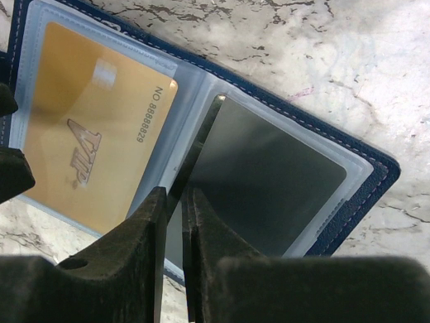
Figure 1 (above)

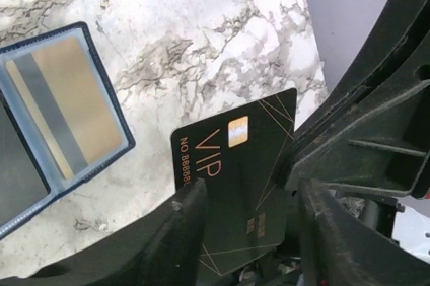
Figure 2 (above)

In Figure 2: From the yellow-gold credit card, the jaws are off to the right as seen in the photo.
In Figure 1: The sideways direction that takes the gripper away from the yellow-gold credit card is right.
